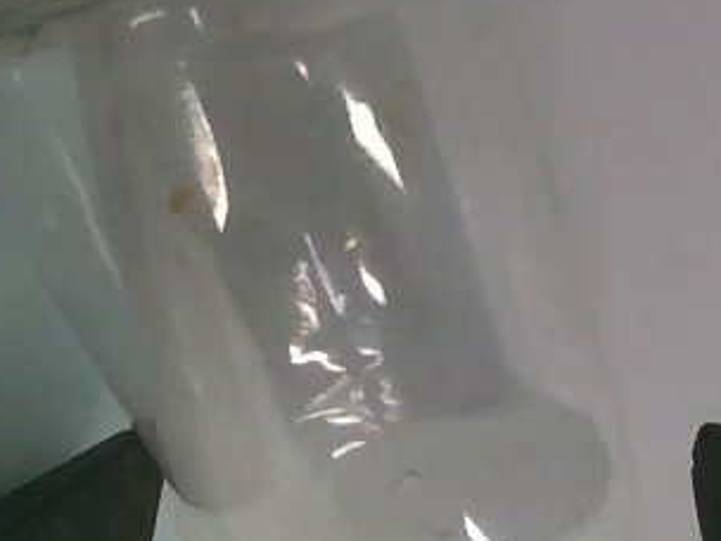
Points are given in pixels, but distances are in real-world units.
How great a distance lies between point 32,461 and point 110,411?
0.019 meters

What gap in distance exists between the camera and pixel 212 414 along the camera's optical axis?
0.428ft

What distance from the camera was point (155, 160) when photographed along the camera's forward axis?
0.122 m

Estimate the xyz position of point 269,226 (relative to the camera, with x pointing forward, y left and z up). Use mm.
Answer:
(130, 12, 6)

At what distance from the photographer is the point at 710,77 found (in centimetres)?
15.4

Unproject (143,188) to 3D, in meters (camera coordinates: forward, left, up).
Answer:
(0.122, 0.028, 0.010)

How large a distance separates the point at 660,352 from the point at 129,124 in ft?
0.350

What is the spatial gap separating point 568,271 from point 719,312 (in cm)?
2.9

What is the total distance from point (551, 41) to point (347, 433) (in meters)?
0.075

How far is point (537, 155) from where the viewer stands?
0.162m

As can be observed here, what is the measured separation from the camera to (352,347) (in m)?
0.138

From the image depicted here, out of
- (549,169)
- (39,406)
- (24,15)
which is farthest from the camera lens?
(549,169)

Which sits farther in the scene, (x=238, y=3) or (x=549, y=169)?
(x=549, y=169)

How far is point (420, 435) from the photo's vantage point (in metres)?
0.146

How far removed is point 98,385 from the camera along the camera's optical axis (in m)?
0.151

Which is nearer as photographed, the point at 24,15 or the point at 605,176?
the point at 24,15

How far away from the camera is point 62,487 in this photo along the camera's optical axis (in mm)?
119

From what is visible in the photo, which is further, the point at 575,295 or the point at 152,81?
the point at 575,295

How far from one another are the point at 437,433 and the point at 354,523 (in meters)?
0.020

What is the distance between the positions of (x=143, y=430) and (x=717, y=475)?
83 millimetres

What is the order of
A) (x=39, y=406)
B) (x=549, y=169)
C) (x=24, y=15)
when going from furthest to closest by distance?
1. (x=549, y=169)
2. (x=39, y=406)
3. (x=24, y=15)

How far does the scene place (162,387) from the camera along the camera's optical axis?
0.130 metres

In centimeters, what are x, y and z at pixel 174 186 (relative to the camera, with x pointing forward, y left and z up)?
(12.4, 2.4, 1.1)
